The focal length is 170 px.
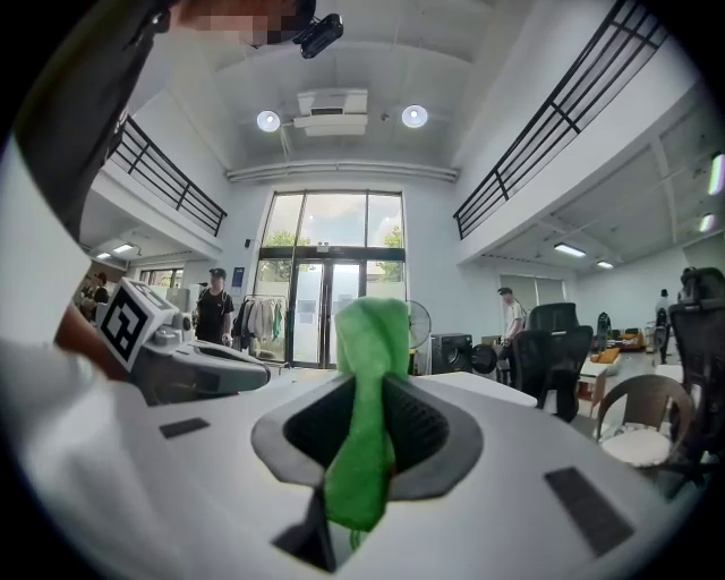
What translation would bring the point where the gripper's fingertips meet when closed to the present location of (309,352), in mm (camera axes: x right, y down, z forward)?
(-1271, 1338, 3327)

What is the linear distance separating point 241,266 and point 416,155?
540.3cm

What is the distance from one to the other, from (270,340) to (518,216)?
16.082ft

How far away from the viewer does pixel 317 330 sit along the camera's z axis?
353.1cm

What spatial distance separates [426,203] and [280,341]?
4.818 meters

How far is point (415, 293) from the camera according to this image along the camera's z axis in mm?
3501

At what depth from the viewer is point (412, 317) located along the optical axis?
283.9 centimetres

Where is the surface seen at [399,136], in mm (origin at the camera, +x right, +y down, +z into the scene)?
(794, -4040, 3638)

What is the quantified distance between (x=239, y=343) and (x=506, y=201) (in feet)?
18.204

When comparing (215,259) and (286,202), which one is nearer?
(215,259)

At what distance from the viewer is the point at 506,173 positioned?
2122mm

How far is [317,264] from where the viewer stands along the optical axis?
12.489 ft

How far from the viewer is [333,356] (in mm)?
3461

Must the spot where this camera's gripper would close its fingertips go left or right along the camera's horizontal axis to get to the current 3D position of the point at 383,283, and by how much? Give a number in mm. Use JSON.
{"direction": "right", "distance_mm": 323}

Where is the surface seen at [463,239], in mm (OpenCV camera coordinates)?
(2075, -1069, 3414)

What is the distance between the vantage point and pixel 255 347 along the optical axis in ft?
11.291

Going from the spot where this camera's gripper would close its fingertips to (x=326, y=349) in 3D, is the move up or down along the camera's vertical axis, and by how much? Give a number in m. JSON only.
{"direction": "down", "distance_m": 1.255}

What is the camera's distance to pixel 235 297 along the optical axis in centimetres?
323.1

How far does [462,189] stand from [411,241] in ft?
6.358

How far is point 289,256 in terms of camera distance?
12.270 feet

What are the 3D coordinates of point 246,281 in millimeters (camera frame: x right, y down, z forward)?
(-2731, -148, 3323)

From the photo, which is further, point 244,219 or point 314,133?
point 244,219

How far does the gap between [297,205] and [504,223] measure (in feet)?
15.070

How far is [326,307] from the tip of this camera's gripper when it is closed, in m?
3.663
